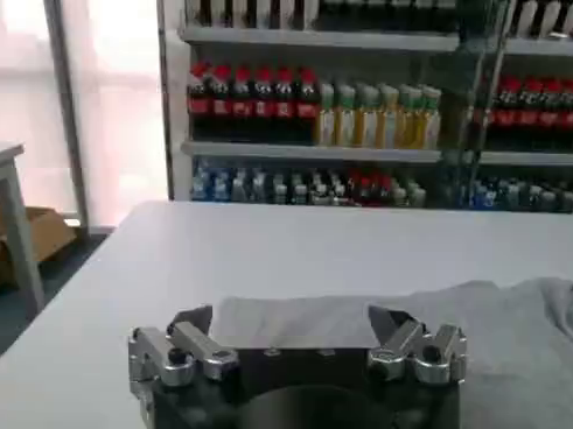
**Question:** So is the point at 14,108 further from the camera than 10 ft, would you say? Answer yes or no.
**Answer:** no

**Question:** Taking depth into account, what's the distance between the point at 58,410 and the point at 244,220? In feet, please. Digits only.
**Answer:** 1.1

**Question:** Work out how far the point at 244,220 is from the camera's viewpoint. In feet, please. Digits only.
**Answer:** 1.8

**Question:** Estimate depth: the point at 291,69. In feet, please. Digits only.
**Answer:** 4.8

